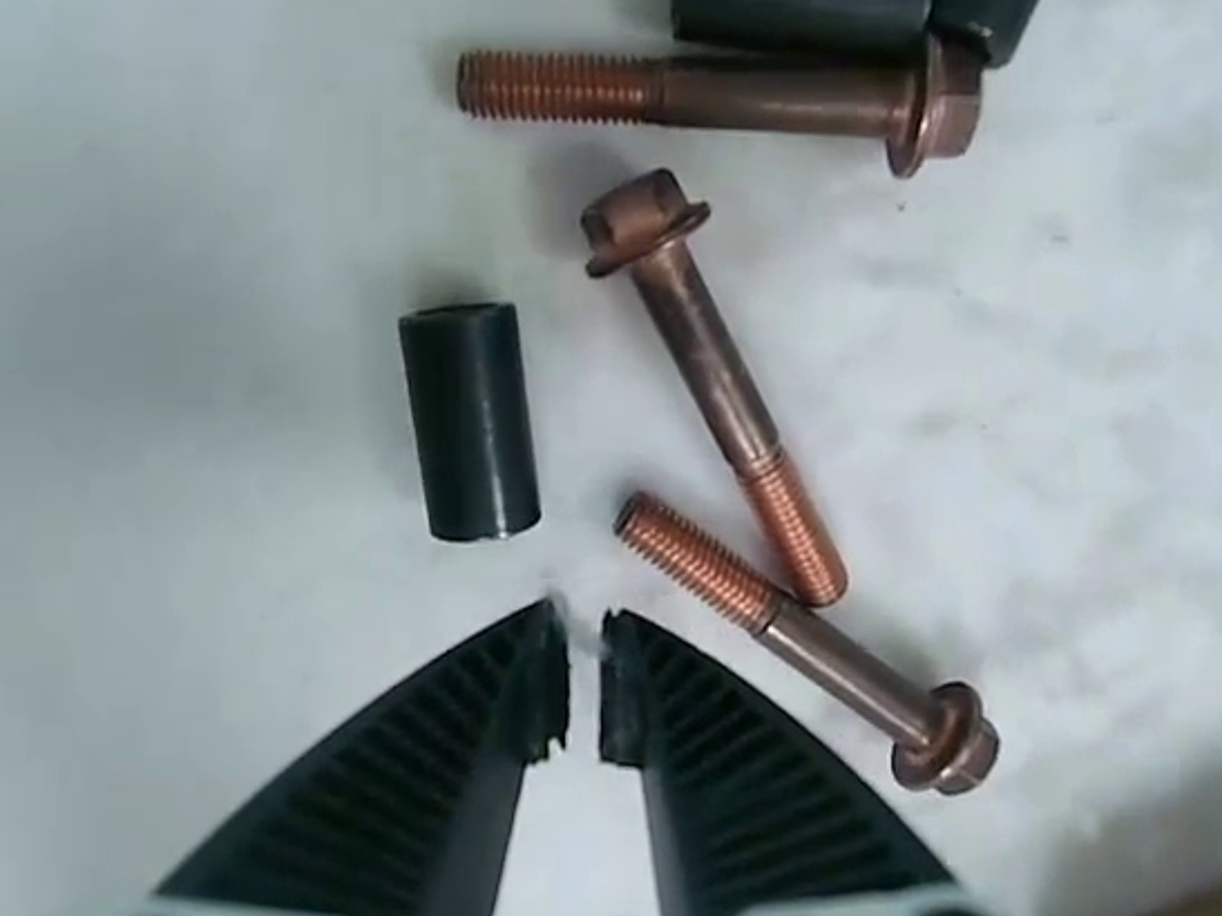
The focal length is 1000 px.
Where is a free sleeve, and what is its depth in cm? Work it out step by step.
Location: (468, 418)
Endpoints: (455, 304), (485, 539)
Apparent span = sqrt((485 - 455)**2 + (539 - 304)**2) = 237 px
Physical span ~ 3.5 cm
Depth = focal length * physical span / apparent span = 1000 * 3.5 / 237 = 14.8 cm
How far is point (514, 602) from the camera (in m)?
0.171
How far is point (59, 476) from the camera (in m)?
0.161
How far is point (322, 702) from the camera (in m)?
0.173
